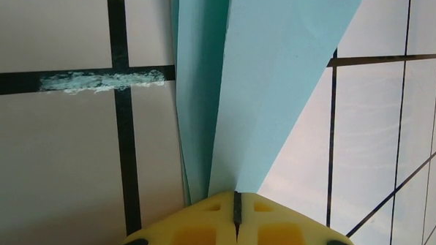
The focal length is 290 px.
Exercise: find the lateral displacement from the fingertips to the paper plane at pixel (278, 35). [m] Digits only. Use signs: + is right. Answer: 0.013
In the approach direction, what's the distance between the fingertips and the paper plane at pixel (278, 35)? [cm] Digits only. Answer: 2.6
